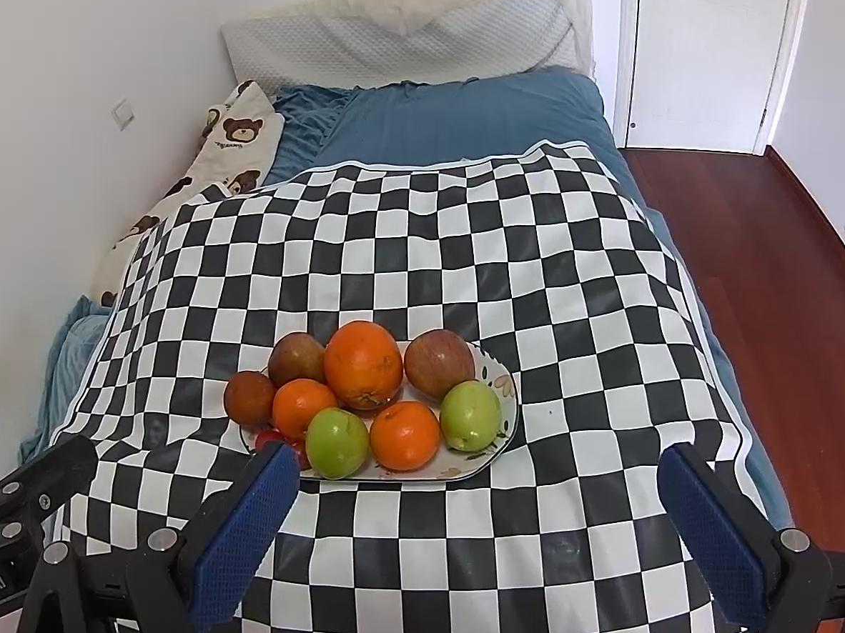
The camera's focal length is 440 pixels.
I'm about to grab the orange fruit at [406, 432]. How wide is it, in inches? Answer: 2.4 inches
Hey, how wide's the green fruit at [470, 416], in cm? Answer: 5.1 centimetres
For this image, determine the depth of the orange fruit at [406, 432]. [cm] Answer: 35.1 centimetres
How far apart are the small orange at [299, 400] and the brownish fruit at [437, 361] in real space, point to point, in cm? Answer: 13.0 centimetres
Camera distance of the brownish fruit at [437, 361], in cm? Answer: 39.2 centimetres
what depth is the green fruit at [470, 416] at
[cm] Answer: 36.2 centimetres
